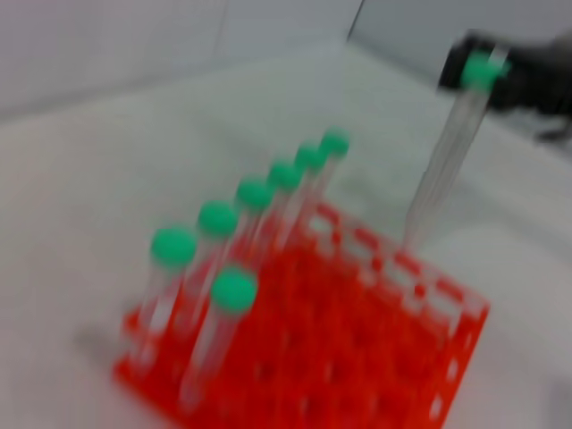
What is the depth value of point column 19, row 73? Answer in cm.
=> 43.3 cm
What depth does the camera see point column 500, row 155 at? Answer in cm.
=> 72.5 cm
Can you tell me which is farther away, point column 163, row 278 or point column 170, row 64?
=> point column 170, row 64
